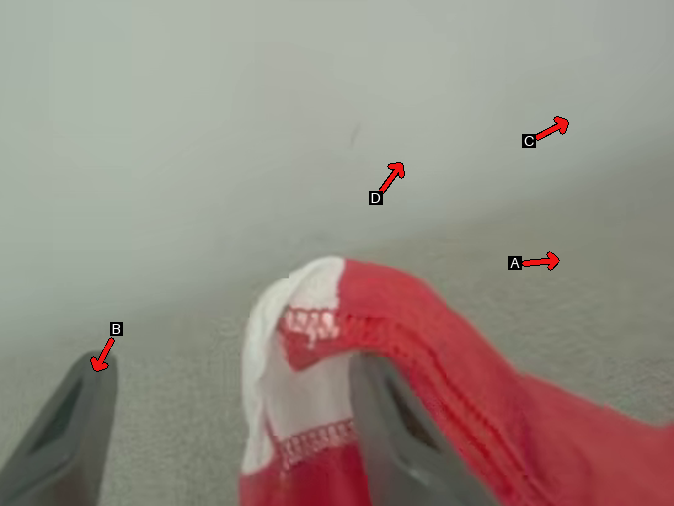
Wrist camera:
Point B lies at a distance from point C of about 22 inches.
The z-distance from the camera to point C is 23 inches.
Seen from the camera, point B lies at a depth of 4 inches.
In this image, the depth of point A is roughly 13 inches.
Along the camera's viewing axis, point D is 21 inches out.
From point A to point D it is 8 inches.
